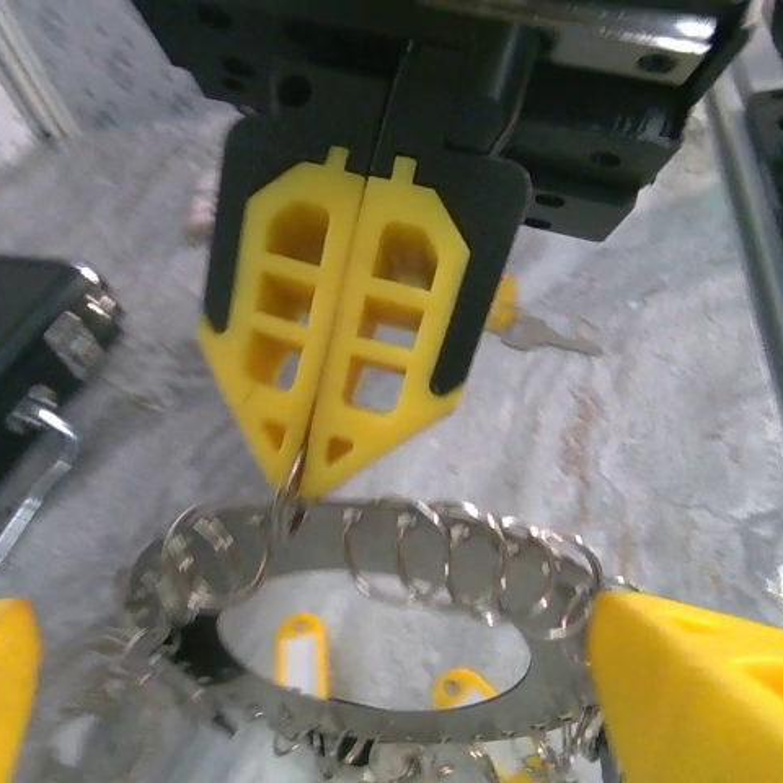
Relative to the TCP, is the metal handle near column 36, row 411 off to the right? Return a boolean.
false
Please tell me the depth of the metal handle near column 36, row 411 as seen from the camera. Measure in centimetres. A rough figure will do. Spell it out.
thirty-nine centimetres
What's the distance from the claw tips to the silver key near column 529, row 333? Measure in centimetres. A rough figure will do. Spell it out.
thirty centimetres
